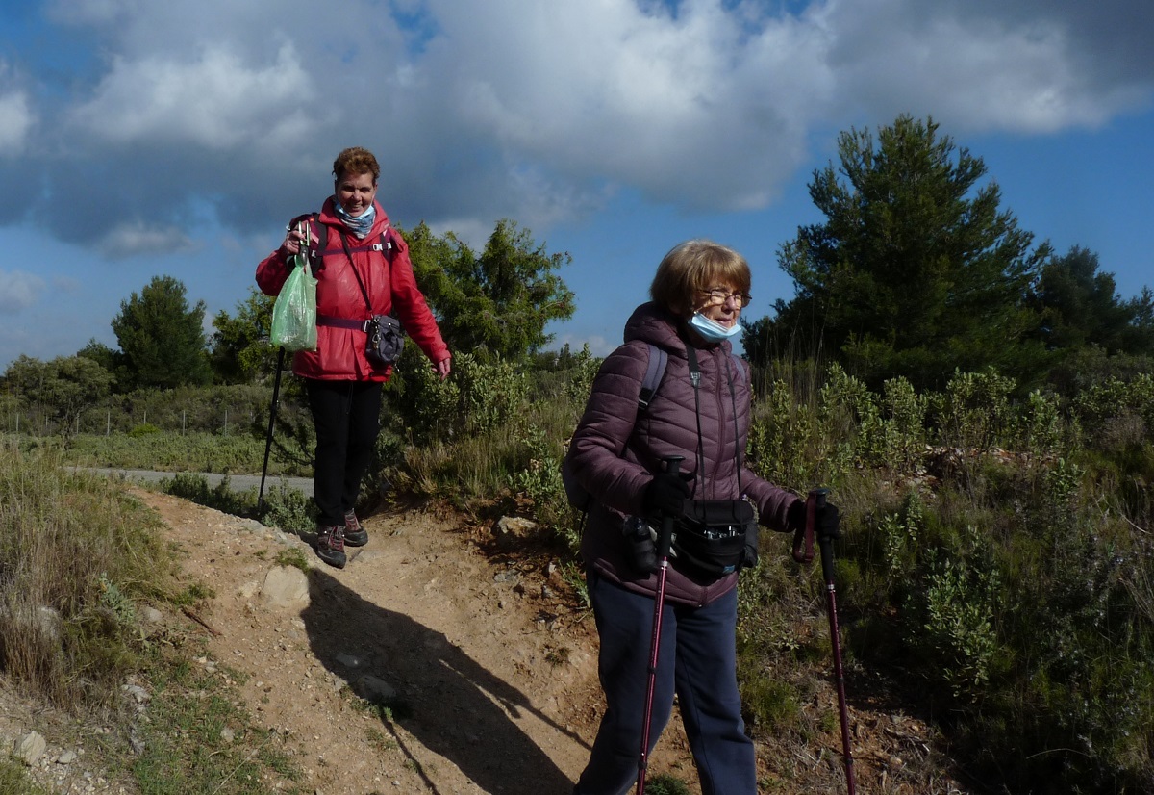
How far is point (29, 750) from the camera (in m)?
3.109
